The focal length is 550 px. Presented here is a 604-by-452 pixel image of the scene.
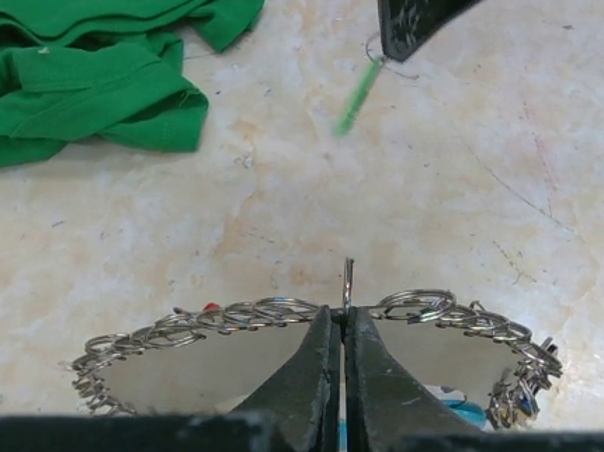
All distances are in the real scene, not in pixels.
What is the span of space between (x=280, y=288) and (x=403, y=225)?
8.0 centimetres

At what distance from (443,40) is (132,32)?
0.212m

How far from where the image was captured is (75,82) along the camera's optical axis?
1.050 feet

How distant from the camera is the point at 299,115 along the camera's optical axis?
1.194ft

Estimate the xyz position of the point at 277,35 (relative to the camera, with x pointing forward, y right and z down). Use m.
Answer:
(0.404, -0.017, -0.137)

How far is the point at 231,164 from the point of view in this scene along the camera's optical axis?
34.9 centimetres

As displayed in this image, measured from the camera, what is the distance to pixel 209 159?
35.4cm

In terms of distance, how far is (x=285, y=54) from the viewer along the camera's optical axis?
394mm

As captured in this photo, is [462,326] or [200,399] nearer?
[462,326]

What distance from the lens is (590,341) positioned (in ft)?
0.883

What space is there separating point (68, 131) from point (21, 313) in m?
0.107

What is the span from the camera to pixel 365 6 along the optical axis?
410mm

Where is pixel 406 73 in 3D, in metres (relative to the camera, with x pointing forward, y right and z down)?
(0.373, 0.071, -0.103)

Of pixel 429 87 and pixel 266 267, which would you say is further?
pixel 429 87

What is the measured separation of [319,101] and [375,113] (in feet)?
0.126

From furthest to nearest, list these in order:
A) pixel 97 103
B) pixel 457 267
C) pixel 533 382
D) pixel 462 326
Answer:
1. pixel 97 103
2. pixel 457 267
3. pixel 533 382
4. pixel 462 326

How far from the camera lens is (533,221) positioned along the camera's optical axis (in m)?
0.307

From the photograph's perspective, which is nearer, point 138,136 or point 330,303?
point 330,303

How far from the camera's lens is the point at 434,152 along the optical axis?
338 mm

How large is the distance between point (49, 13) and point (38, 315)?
0.194 metres

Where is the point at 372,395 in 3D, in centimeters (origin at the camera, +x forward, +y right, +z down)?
(8.6, 1.1, 2.7)

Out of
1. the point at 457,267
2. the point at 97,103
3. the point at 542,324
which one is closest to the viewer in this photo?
the point at 542,324

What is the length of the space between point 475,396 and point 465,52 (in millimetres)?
270
